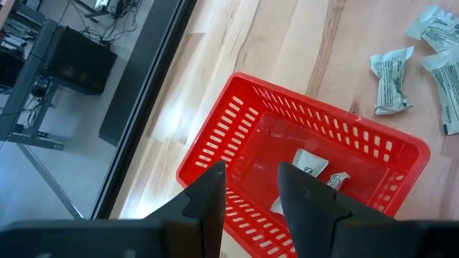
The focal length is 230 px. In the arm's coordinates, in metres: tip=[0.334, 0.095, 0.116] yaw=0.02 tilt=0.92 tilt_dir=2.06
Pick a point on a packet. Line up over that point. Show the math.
Packet: at (388, 64)
Going straight down, the gripper lands at: (310, 201)
Offset right in the picture ≈ 0.080 m
Offset up in the picture ≈ 0.098 m
Picture right, in the arm's axes = (cos(yaw), sin(yaw)) = (cos(0.02), sin(0.02)) = (1.000, 0.020)
Picture up, in the arm's axes = (-sin(yaw), cos(yaw)) = (-0.020, 1.000)
Move = offset right × picture right + offset up × picture up = 0.080 × (1.000, 0.020) + 0.098 × (-0.020, 1.000) = (0.078, 0.100) m
Goal = tip + move = (0.334, 0.095) + (0.078, 0.100) = (0.412, 0.195) m
Length of the move = √(0.078² + 0.100²) = 0.127 m
Lined up already (within 0.02 m)? 0.127 ≥ 0.02, so no
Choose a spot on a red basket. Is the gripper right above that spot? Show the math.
Red basket: at (267, 121)
Going straight down, the gripper lands at: (310, 201)
Offset right in the picture ≈ -0.030 m
Offset up in the picture ≈ 0.081 m
Picture right, in the arm's axes = (cos(yaw), sin(yaw)) = (cos(0.02), sin(0.02)) = (1.000, 0.020)
Picture up, in the arm's axes = (-sin(yaw), cos(yaw)) = (-0.020, 1.000)
Move = offset right × picture right + offset up × picture up = -0.030 × (1.000, 0.020) + 0.081 × (-0.020, 1.000) = (-0.032, 0.080) m
Goal = tip + move = (0.334, 0.095) + (-0.032, 0.080) = (0.302, 0.175) m
Length of the move = √((-0.032)² + 0.080²) = 0.086 m
Lined up (within 0.02 m)? 0.086 ≥ 0.02, so no
